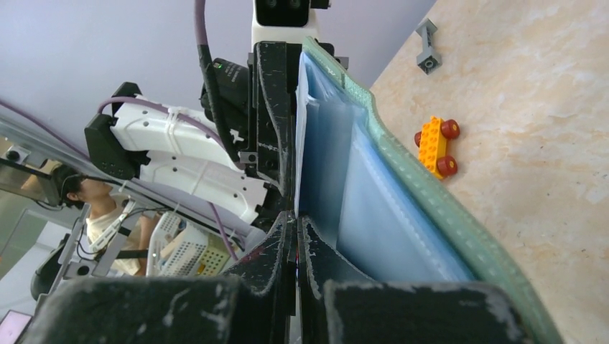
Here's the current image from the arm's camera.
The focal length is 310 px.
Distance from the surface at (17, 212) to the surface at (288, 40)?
Roughly 175.9 inches.
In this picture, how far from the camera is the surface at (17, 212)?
Roughly 132.8 inches.
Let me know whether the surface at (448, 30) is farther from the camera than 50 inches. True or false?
False.
